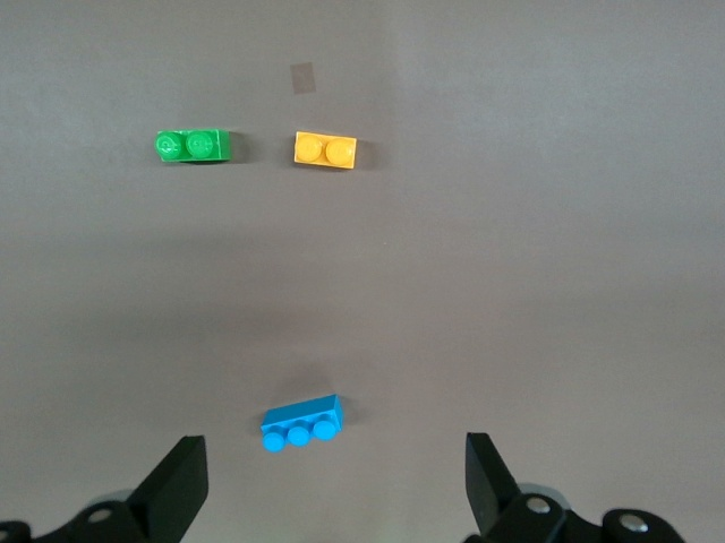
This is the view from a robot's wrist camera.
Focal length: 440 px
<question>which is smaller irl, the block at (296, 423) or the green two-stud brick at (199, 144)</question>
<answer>The green two-stud brick</answer>
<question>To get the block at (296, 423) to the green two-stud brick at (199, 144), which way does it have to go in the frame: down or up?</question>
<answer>Up</answer>
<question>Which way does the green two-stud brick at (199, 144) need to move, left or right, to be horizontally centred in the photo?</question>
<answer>Right</answer>
